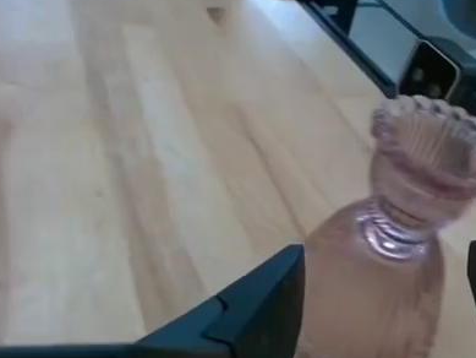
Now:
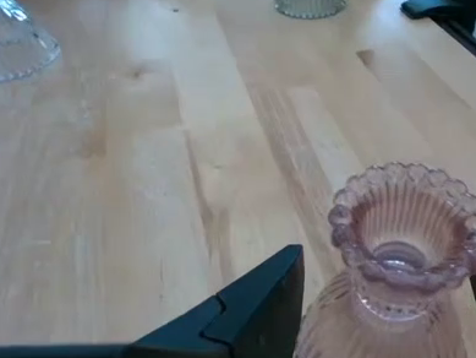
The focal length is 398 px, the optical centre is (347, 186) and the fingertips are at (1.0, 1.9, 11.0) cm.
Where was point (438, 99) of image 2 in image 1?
[278, 58]
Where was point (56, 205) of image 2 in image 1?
out of view
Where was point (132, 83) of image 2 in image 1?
out of view
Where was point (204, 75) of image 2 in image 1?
out of view
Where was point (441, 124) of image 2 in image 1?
[275, 78]
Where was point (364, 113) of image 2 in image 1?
[199, 58]
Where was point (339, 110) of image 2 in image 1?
[173, 52]
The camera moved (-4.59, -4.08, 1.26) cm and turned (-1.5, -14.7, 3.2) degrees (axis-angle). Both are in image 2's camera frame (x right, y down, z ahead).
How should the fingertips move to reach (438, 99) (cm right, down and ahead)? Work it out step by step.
Match in image 1: (278, 58)
Lens distortion: small
Without the rotation = (278, 58) rotated by (1.5, 14.7, -3.2) degrees = (373, 49)
Shift in x = 373 - 438 = -65 px
Pixels from centre = 373 - 347 = 26 px
Depth = (focal length * move right - pixels from centre * move ahead) / shift = (398 * (-4.59) - 26 * 1.26) / (-65) = (-1826.82 - 32.76) / (-65) = -1859.58 / (-65) = 28.6 cm
Right of the camera = (x - centre x) * depth / focal length = (438 - 347) * 28.6 / 398 = 6.5 cm
Down from the camera = (y - centre y) * depth / focal length = (99 - 186) * 28.6 / 398 = -6.3 cm
Offset = (right, down, depth) - fingertips = (6.5, -6.3, 28.6) - (1.0, 1.9, 11.0) = (5.5, -8.2, 17.6) cm
Between the fingers? no
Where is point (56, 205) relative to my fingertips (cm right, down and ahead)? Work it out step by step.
Match in image 1: out of view, so can't triangulate
Estimated depth ~ 21.1 cm
Right of the camera ~ -15.6 cm
Down from the camera ~ 1.0 cm
Offset = (right, down, depth) - fingertips = (-15.6, 1.0, 21.1) - (1.0, 1.9, 11.0) = (-16.6, -0.9, 10.1) cm
Between the fingers? no
